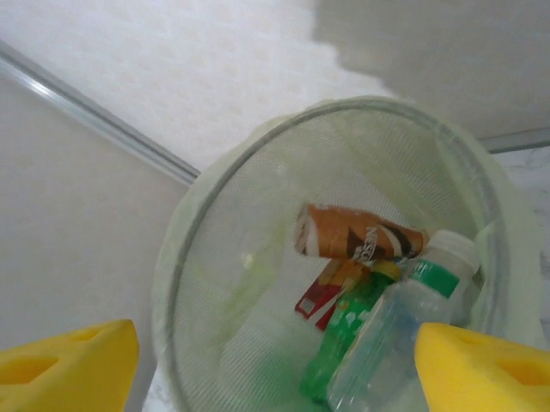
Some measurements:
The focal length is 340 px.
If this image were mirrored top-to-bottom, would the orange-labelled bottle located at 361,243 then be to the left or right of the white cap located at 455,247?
left
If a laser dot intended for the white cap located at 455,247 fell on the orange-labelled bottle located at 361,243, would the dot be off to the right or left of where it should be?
left
